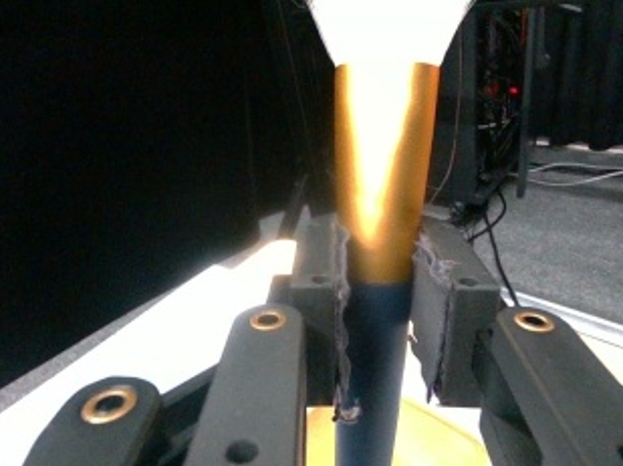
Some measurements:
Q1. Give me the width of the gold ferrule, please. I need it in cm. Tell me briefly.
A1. 1.8 cm, roughly.

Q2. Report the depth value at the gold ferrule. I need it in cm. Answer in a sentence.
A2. The depth is 8.3 cm.

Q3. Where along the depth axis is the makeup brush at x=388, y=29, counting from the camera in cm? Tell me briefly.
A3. About 7.9 cm.

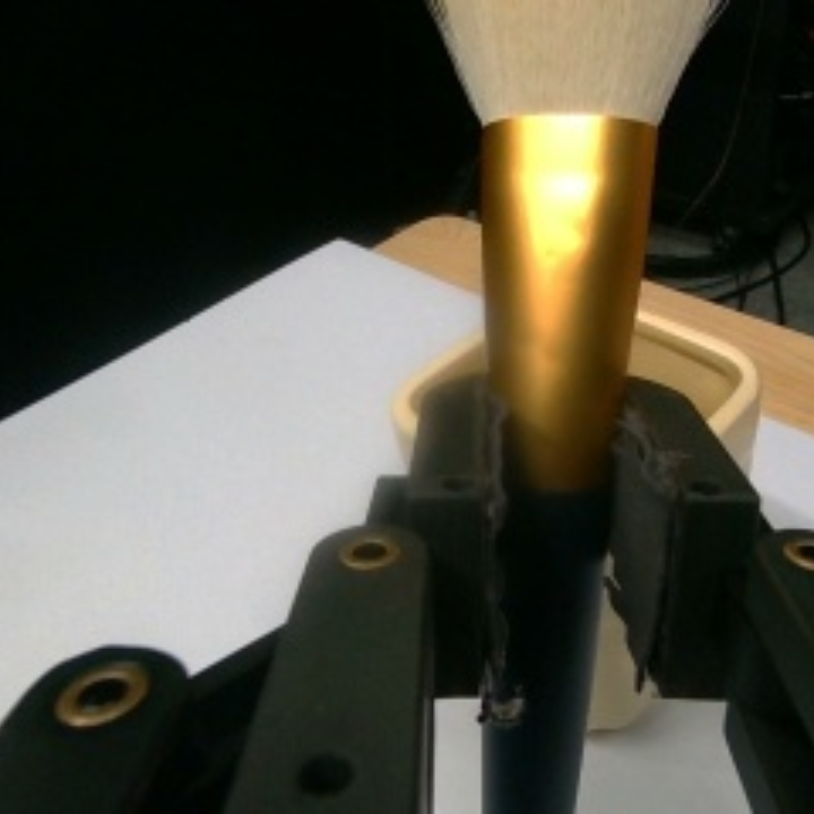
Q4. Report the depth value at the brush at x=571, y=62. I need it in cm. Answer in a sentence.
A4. The depth is 7.8 cm.

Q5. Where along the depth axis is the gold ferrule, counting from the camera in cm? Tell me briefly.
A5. About 8.1 cm.

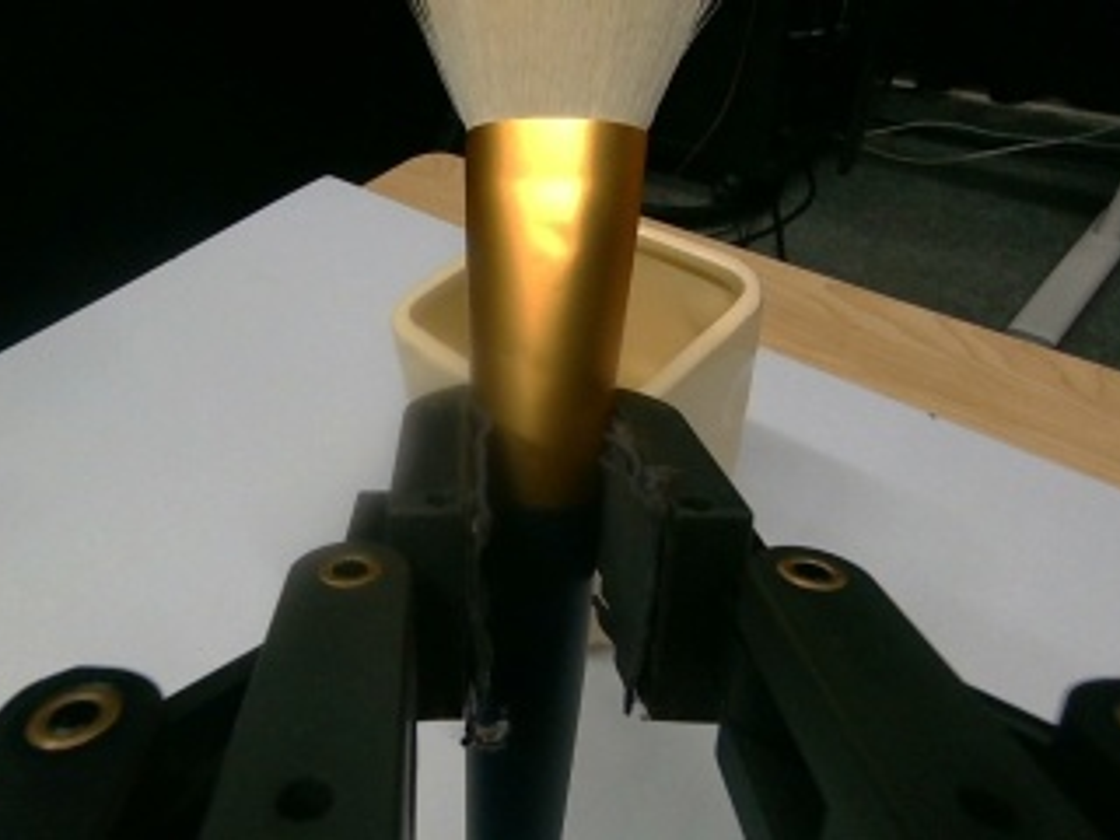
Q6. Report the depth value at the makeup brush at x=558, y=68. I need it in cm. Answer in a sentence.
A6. The depth is 7.8 cm.

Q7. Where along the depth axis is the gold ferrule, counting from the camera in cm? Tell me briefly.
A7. About 8.1 cm.

